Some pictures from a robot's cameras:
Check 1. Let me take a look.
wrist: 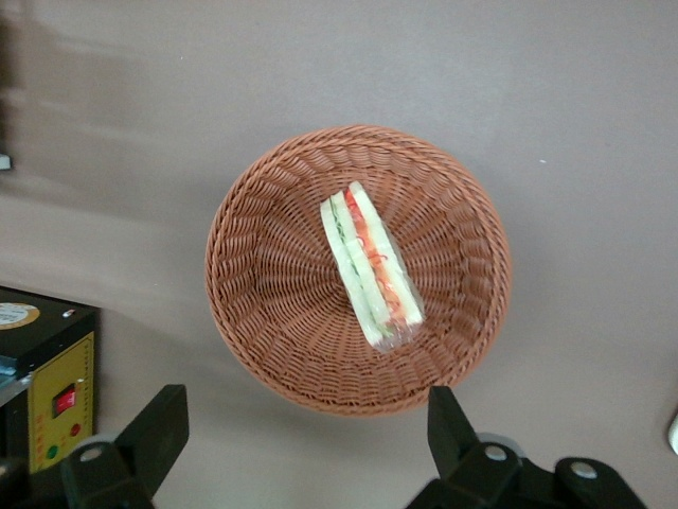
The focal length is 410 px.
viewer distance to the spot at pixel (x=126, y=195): 445 millimeters
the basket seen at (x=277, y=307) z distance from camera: 455 millimeters
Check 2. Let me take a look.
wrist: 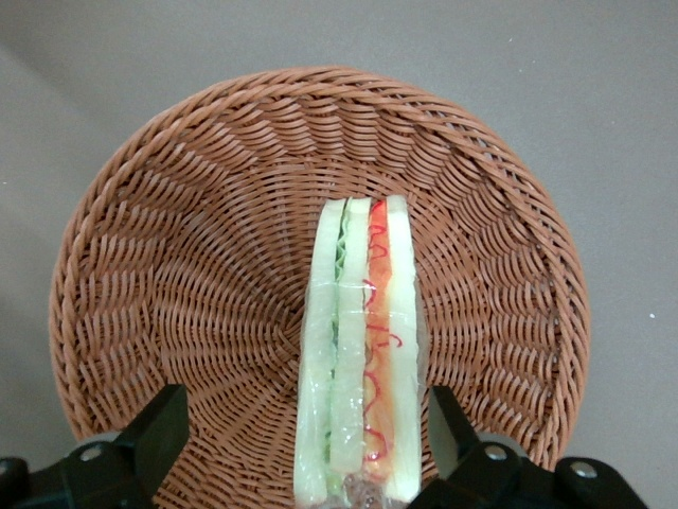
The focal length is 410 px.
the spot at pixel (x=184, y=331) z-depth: 266 millimeters
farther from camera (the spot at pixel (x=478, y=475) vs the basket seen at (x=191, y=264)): The basket seen at (x=191, y=264)
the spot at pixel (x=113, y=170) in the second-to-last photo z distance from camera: 438 millimeters
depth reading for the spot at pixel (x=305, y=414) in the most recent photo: 161 millimeters
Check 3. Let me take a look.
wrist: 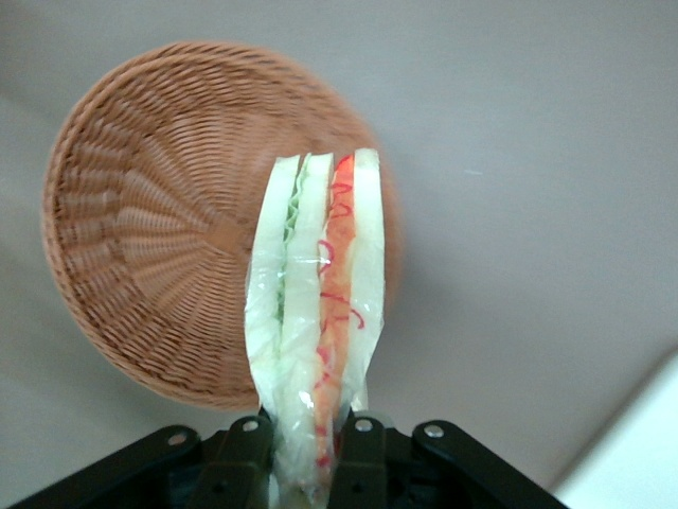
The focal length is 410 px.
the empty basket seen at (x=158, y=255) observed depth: 374 millimeters
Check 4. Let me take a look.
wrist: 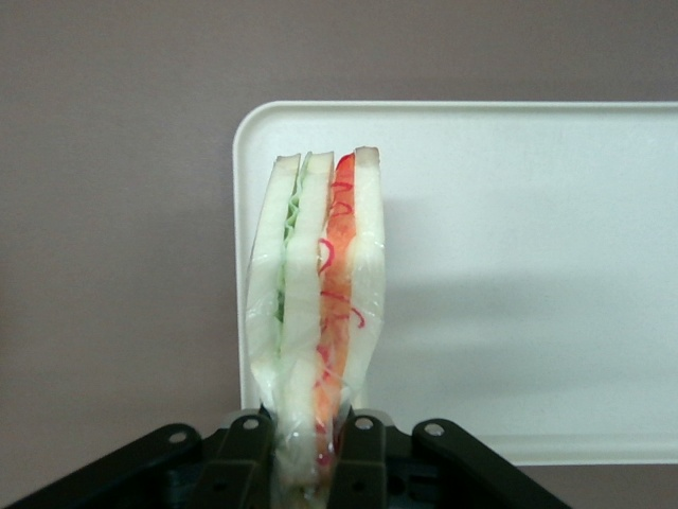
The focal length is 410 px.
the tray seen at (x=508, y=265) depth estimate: 300 millimeters
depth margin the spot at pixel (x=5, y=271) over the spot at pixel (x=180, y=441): 189 millimeters
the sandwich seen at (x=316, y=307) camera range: 128 millimeters
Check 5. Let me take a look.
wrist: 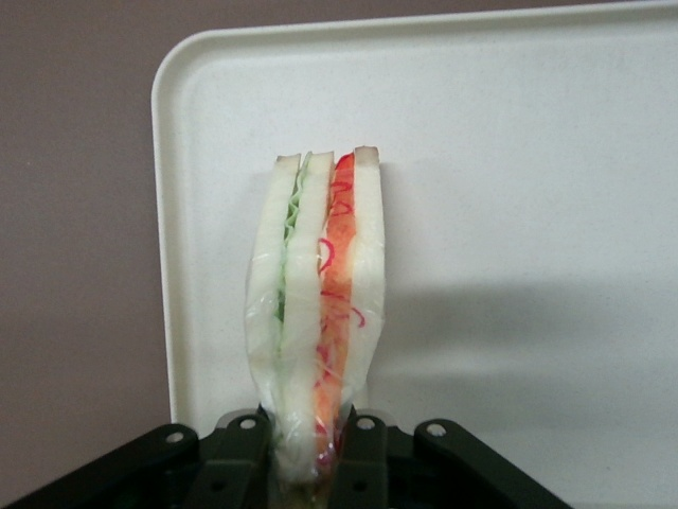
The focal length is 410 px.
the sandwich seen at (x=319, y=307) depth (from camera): 127 millimeters
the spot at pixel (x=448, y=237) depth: 209 millimeters
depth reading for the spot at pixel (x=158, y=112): 207 millimeters
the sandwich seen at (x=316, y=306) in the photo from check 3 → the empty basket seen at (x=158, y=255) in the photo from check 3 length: 287 millimeters
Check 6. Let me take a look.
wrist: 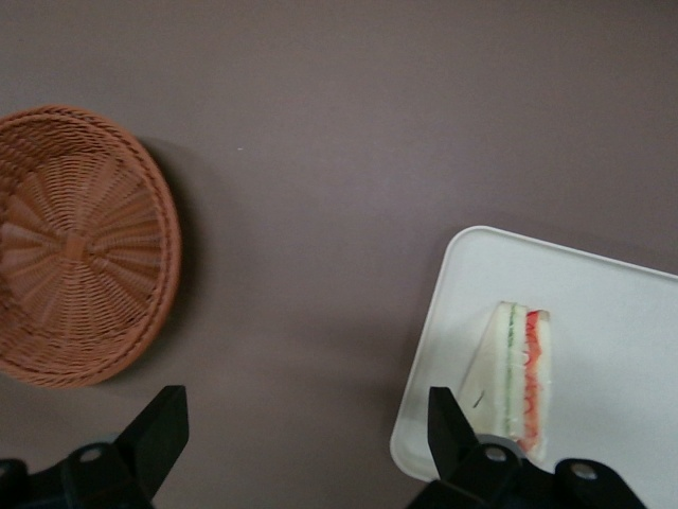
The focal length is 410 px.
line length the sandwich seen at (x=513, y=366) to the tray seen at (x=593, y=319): 109 millimeters
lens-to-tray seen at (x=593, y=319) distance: 394 millimeters
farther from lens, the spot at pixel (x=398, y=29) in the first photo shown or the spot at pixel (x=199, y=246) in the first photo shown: The spot at pixel (x=199, y=246) in the first photo shown
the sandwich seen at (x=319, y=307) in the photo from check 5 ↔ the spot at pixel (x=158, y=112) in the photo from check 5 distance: 147 millimeters
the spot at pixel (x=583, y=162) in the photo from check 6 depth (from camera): 393 millimeters
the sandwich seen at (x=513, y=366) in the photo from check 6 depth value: 352 millimeters
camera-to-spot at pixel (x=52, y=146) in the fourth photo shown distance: 291 millimeters
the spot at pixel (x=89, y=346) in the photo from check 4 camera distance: 307 millimeters
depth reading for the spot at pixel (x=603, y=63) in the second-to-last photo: 198 millimeters
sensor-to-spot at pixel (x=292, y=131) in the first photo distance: 411 millimeters
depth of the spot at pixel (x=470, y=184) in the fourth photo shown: 293 millimeters
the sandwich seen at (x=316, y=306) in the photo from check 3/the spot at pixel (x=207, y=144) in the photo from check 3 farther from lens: The spot at pixel (x=207, y=144) in the photo from check 3
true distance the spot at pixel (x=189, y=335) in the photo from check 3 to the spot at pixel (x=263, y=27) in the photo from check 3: 279 millimeters
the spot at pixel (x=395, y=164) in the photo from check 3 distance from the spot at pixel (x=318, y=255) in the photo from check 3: 227 millimeters
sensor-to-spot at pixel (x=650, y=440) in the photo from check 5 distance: 209 millimeters
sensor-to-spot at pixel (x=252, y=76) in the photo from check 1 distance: 400 millimeters
